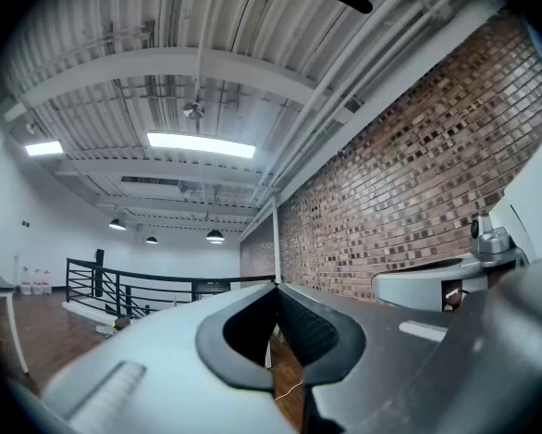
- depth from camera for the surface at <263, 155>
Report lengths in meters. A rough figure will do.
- 2.3 m
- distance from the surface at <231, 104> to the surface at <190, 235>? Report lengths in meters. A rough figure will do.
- 5.6 m
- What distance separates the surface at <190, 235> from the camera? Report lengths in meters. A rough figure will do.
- 5.6 m
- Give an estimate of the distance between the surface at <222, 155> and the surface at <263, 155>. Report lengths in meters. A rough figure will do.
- 0.7 m
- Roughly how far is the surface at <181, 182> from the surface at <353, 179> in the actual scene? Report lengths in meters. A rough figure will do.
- 3.0 m
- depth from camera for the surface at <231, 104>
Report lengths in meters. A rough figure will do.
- 1.4 m
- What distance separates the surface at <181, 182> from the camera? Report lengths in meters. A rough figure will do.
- 2.6 m
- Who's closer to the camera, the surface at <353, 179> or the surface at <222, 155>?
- The surface at <353, 179>
